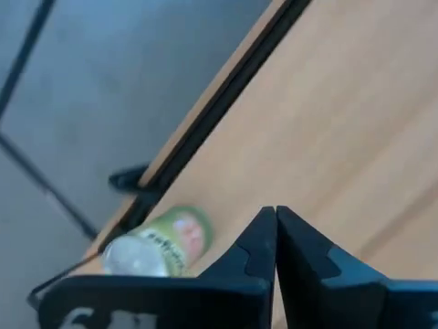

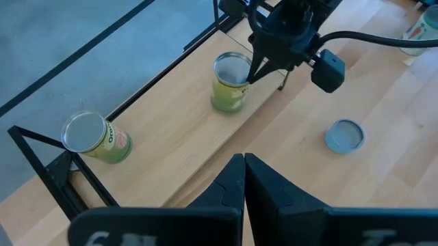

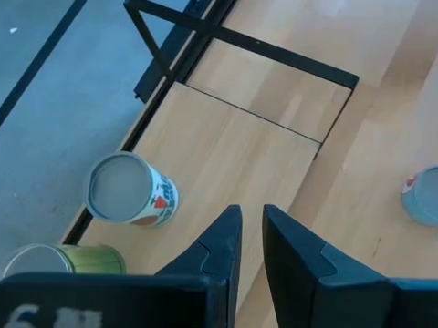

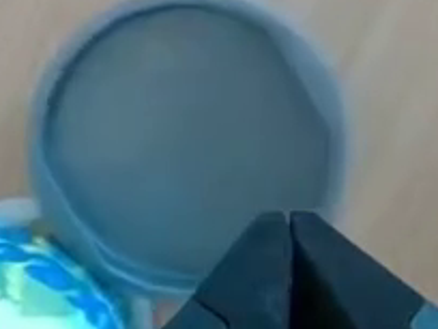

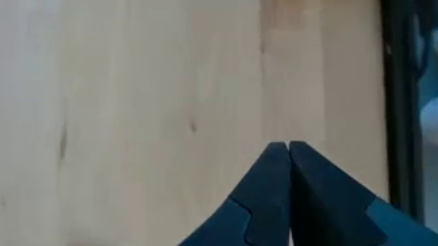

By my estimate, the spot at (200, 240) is 0.2 feet from the camera.
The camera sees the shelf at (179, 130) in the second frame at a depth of 1.4 feet.
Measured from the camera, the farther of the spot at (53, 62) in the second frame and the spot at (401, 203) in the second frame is the spot at (53, 62) in the second frame.
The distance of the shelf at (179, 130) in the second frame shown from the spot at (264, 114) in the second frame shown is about 0.6 feet.
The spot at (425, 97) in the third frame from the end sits 1.2 feet from the camera.
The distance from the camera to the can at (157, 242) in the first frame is 0.9 feet.
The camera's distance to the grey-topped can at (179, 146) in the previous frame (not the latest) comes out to 0.5 feet.
